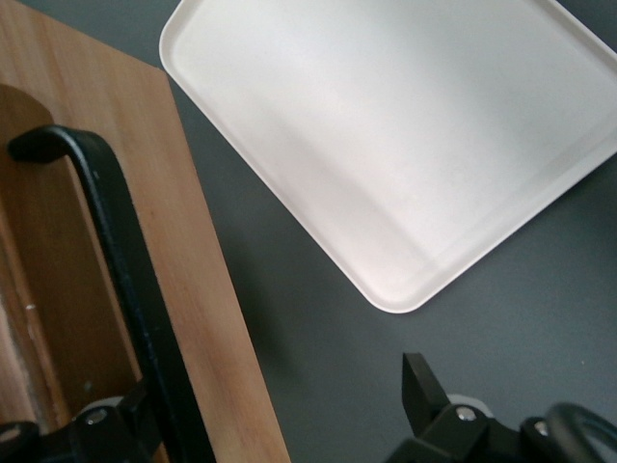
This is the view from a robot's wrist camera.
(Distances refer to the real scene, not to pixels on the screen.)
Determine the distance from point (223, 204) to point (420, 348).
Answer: 25.0 cm
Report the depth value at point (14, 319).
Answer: 10.9 cm
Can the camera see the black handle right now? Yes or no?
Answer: yes
